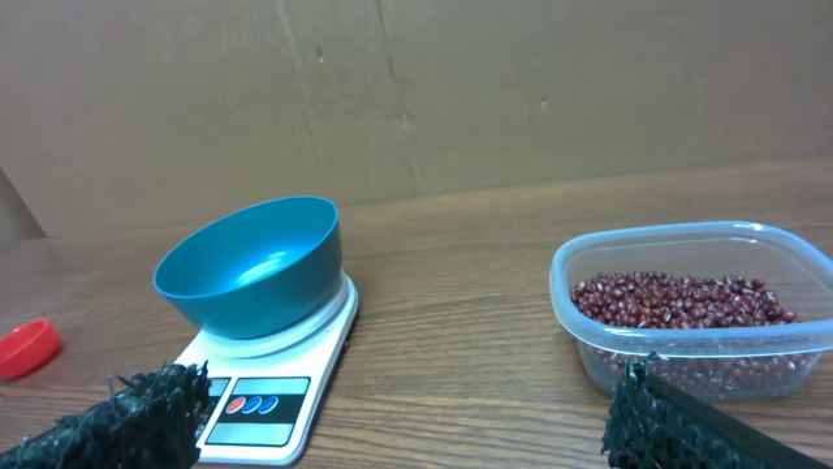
How far is the fingertip position from the blue bowl @ (281, 241)? Round it. Reply in plain English. Roughly 38 cm.
my fingertips and the white scale @ (270, 371), less than 17 cm apart? no
